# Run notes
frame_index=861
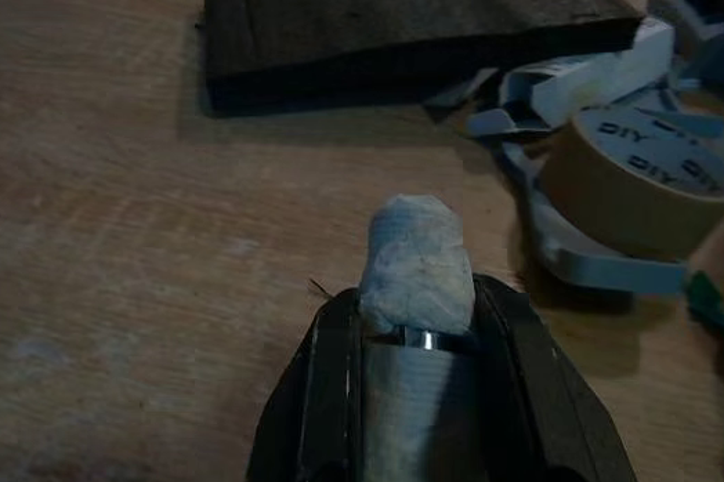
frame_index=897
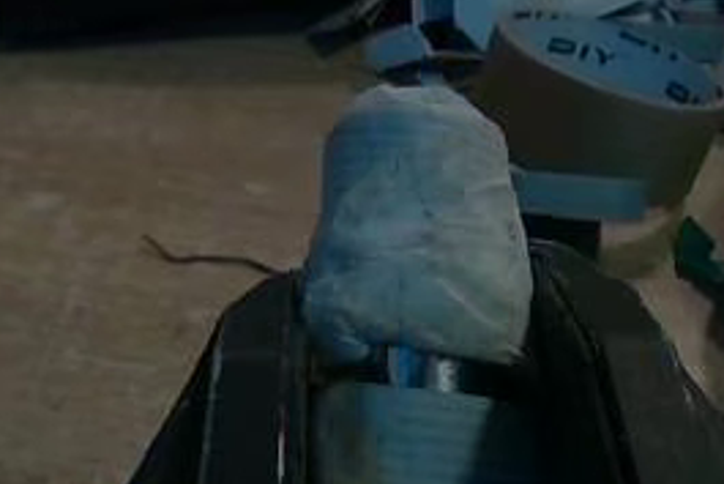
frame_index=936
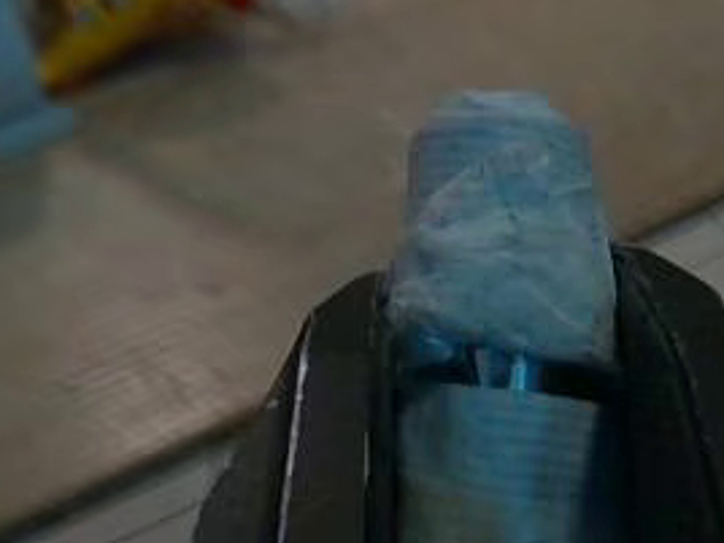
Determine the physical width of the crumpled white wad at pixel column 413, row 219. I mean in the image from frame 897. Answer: 0.8 in.
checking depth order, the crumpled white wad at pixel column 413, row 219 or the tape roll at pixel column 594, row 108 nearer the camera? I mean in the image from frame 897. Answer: The crumpled white wad.
